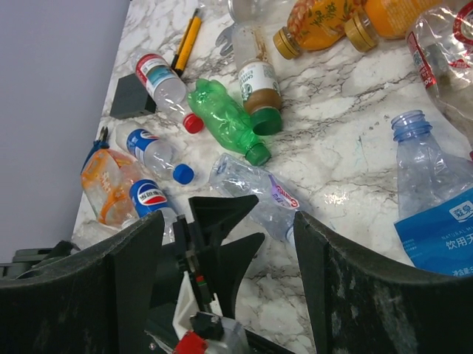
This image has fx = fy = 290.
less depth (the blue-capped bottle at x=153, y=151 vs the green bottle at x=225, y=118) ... The green bottle
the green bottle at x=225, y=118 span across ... 56 millimeters
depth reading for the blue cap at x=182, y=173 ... 454 millimeters
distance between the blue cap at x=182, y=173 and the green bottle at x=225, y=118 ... 116 millimeters
